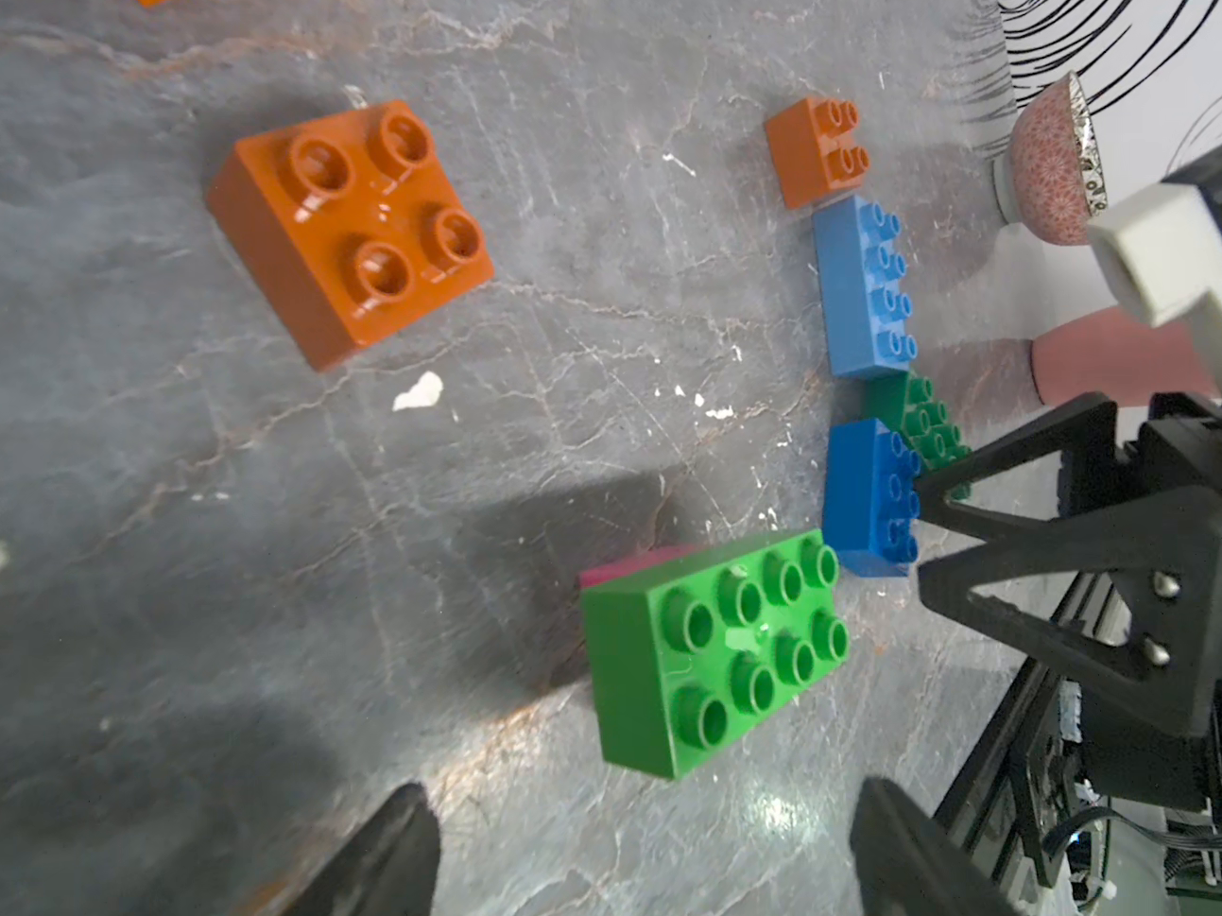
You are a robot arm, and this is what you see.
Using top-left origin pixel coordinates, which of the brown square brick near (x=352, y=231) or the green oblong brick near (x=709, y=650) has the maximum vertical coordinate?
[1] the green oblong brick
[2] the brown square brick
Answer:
1
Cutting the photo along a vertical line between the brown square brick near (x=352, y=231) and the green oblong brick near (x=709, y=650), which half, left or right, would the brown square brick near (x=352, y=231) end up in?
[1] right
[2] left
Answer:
2
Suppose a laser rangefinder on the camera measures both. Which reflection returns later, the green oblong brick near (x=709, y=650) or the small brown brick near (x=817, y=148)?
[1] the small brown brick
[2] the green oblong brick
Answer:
1
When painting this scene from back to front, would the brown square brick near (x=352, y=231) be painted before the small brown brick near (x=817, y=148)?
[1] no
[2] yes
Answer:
1
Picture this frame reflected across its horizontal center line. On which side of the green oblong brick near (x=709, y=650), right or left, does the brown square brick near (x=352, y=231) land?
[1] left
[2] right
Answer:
1
